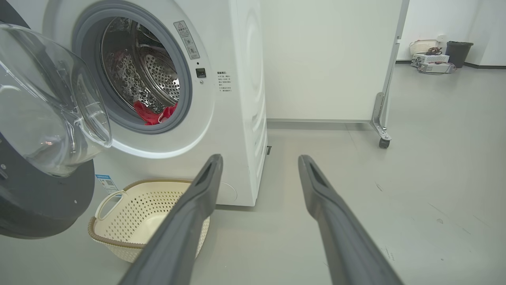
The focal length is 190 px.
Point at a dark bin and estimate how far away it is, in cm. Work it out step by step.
Pixel: (457, 48)
Edges: (456, 67), (460, 42)
Span in the image = √((460 − 456)² + (67 − 42)²) = 25 px
True span ≈ 28.0 cm
Depth = focal length × true span ÷ span in the image = 190 × 28.0 ÷ 25 = 212.8 cm
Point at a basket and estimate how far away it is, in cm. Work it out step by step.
Pixel: (419, 46)
Edges: (410, 48), (437, 44)
Span in the image = √((437 − 410)² + (48 − 44)²) = 27 px
True span ≈ 32.9 cm
Depth = focal length × true span ÷ span in the image = 190 × 32.9 ÷ 27 = 231.5 cm
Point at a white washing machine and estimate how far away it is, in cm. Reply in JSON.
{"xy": [187, 40], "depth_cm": 42.2}
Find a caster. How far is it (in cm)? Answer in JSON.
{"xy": [384, 143], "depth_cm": 94.1}
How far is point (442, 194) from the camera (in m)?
0.683
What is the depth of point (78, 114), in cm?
34.9
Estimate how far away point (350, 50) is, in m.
0.870
